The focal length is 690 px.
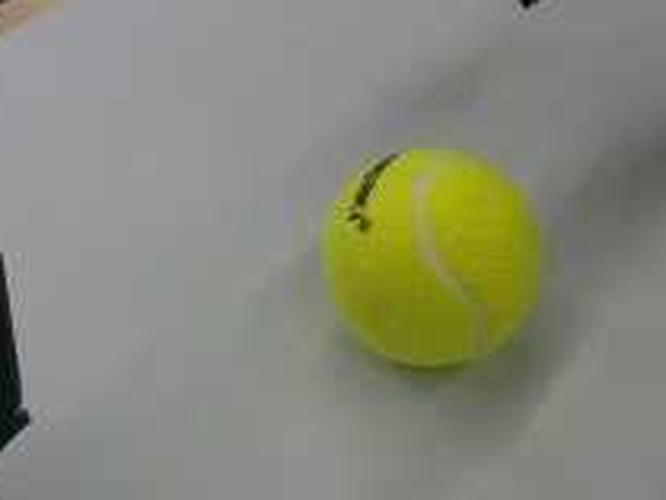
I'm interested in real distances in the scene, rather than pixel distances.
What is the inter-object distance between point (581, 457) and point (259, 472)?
96 millimetres

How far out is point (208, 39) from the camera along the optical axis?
1.353 feet

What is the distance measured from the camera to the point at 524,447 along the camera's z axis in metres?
0.214

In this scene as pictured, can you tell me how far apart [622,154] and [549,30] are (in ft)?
0.393

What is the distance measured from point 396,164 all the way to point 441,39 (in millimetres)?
217

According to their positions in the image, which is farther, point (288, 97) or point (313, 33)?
point (313, 33)

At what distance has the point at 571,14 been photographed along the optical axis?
1.353 ft

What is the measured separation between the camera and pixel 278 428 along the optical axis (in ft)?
0.727

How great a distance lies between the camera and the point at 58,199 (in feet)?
1.017

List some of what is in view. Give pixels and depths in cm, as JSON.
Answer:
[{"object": "tennis ball", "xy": [431, 259], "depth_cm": 19.0}]

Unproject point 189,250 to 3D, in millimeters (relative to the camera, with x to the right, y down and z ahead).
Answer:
(-59, 0, 282)

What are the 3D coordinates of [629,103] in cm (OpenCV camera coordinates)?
(14.4, -7.2, 34.3)

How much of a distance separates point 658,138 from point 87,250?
0.259m

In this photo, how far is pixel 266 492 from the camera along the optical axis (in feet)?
0.678

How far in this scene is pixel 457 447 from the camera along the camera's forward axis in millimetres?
215

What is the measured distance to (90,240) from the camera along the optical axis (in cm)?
28.9

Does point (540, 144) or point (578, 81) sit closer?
point (540, 144)

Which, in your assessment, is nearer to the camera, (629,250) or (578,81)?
(629,250)
